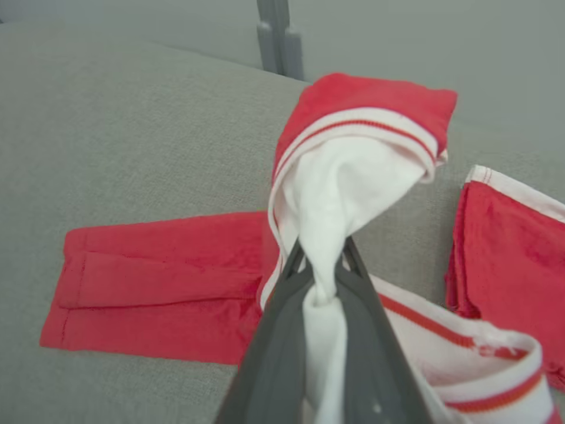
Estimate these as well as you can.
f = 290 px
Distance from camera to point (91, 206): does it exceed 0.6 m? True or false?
False.
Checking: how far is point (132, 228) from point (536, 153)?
Just about 48.2 cm.
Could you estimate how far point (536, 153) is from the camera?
33.3 cm.
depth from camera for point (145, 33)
Somewhere near 82.1 cm.
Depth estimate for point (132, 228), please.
It's roughly 30.6 cm from the lens.
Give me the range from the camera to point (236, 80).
Depth: 41.0 cm.
